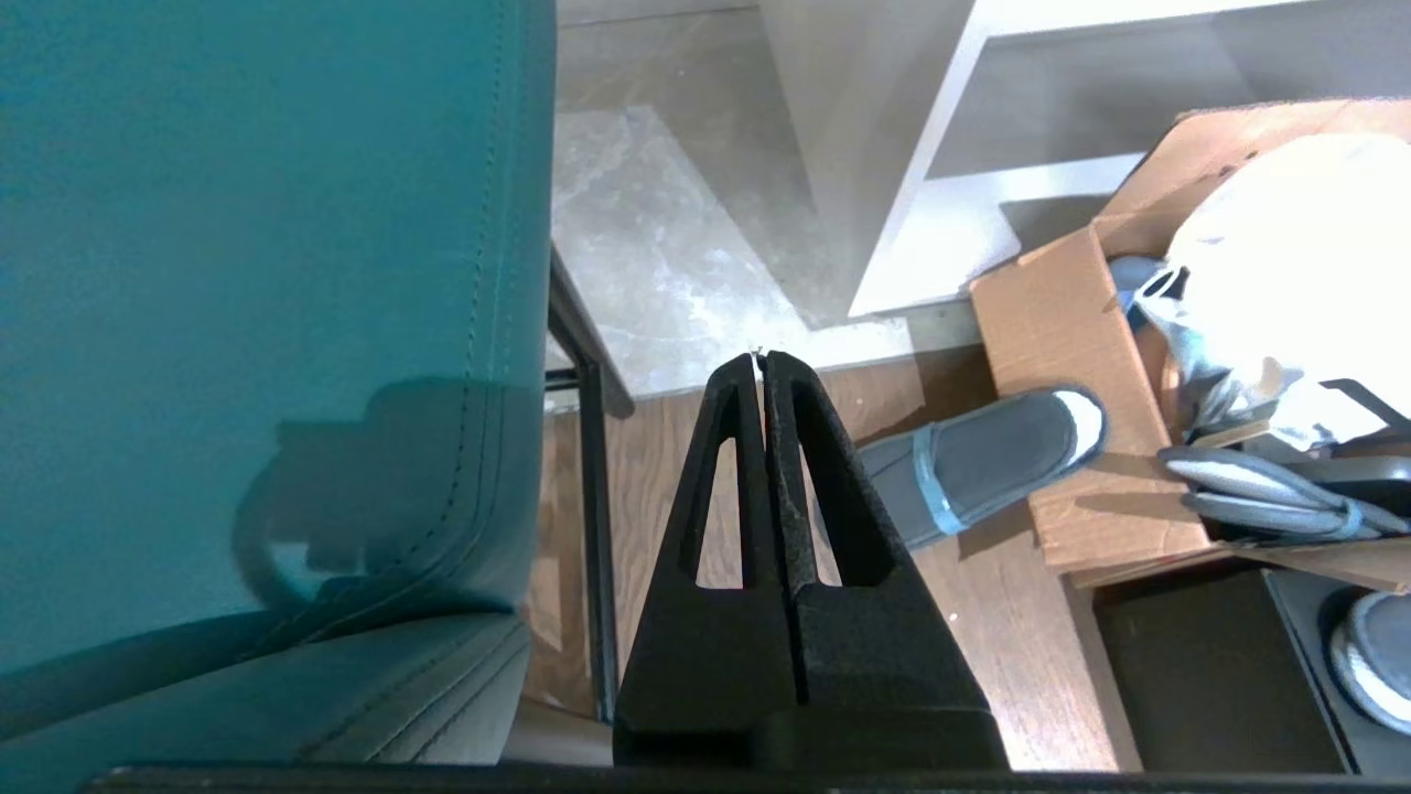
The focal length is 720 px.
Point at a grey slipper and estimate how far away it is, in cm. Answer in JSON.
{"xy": [981, 458], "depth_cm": 62.4}
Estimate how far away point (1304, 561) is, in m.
0.486
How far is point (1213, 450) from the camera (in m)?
0.521
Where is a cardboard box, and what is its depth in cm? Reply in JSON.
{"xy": [1059, 364], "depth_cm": 62.4}
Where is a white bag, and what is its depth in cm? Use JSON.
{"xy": [1290, 287], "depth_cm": 55.5}
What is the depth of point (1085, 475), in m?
0.593
